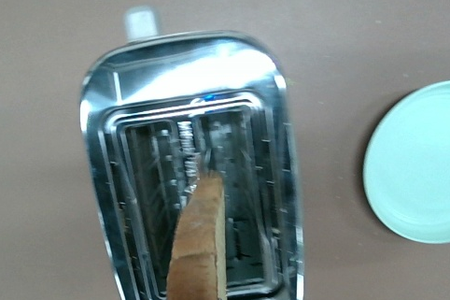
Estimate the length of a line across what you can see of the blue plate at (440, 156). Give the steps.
Actual span: about 19.7 cm
Edge pixels: (438, 83), (438, 242)
Span in pixels = 242 - 83 = 159 px
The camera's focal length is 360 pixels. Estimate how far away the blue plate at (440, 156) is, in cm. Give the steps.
Distance = focal length * actual span / span in pixels = 360 * 19.7 / 159 = 44.6 cm
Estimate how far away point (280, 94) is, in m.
0.255
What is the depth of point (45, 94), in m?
0.424
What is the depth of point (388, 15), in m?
0.411
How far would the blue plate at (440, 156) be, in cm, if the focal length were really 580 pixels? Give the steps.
Distance = focal length * actual span / span in pixels = 580 * 19.7 / 159 = 71.9 cm
